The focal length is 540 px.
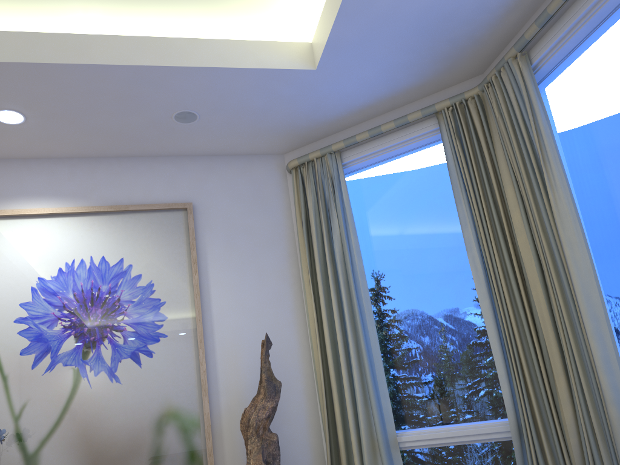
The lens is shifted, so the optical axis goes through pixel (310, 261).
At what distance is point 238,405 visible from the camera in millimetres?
2794

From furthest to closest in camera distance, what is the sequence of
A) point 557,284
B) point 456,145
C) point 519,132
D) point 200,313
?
point 200,313
point 456,145
point 519,132
point 557,284

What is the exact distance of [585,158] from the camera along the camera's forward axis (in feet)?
7.25

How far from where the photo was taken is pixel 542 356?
2373 mm

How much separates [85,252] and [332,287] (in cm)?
132

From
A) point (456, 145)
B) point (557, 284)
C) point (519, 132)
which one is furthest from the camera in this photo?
point (456, 145)

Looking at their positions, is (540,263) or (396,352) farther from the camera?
(396,352)

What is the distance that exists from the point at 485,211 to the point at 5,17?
230 centimetres

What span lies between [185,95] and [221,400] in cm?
154

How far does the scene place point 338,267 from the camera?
286 cm

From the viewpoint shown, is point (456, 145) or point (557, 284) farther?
point (456, 145)

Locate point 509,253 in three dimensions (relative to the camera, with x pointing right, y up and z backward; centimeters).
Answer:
(93, 3, -250)

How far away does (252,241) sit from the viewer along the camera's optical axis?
3.07 m

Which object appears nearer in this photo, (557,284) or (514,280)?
(557,284)

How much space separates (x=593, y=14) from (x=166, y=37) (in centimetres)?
175

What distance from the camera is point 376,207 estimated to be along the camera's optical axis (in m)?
2.99

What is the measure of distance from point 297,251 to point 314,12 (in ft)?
4.15

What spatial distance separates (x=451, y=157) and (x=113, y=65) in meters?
1.64

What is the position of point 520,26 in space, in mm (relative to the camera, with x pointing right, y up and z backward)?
(945, 1053, -2408)

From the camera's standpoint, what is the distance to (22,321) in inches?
105

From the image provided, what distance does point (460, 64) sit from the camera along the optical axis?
2624mm

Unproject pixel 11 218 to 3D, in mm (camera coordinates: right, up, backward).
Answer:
(-1560, 222, -2800)

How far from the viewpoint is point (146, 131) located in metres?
2.82
